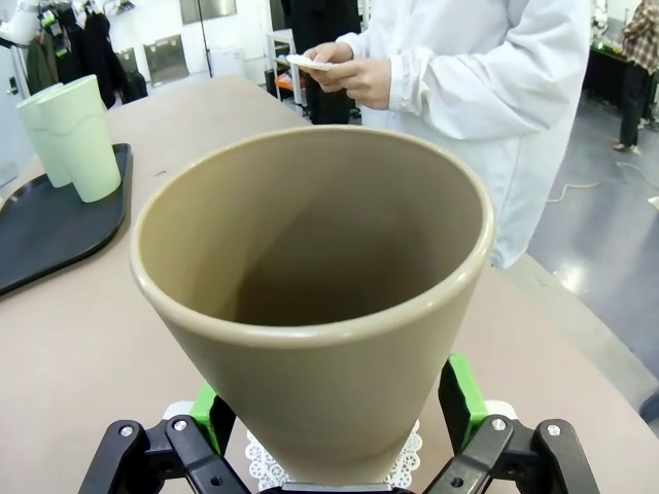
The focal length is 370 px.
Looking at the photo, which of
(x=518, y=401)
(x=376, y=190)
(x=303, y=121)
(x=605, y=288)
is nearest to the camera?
(x=376, y=190)

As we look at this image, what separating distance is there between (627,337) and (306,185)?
1.672 meters

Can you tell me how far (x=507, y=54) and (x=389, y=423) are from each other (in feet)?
1.592

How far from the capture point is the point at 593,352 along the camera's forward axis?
116.6 cm

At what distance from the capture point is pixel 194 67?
3535mm

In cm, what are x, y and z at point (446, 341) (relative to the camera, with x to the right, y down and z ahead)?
(2.3, 1.7, 7.2)

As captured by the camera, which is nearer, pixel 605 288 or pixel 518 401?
pixel 518 401

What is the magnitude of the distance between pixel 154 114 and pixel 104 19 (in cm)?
338.3

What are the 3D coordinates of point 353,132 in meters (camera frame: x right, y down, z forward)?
(0.007, -0.038, 0.108)

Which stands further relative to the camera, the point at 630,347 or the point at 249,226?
the point at 630,347

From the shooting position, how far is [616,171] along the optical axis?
2201 millimetres

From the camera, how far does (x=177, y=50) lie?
10.961 feet

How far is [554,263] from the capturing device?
154.2 centimetres

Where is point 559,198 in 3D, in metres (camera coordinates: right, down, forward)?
(1.375, -0.363, 1.948)

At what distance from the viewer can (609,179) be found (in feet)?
6.918

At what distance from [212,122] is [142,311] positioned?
44.7cm

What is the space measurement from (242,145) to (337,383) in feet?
0.249

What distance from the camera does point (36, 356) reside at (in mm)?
241

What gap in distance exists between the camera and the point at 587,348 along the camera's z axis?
118.5 cm

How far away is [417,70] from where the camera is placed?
17.95 inches

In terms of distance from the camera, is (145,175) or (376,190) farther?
(145,175)

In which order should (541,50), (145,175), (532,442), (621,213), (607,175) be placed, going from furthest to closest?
(607,175) → (621,213) → (145,175) → (541,50) → (532,442)

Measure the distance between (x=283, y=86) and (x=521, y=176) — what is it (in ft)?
10.014
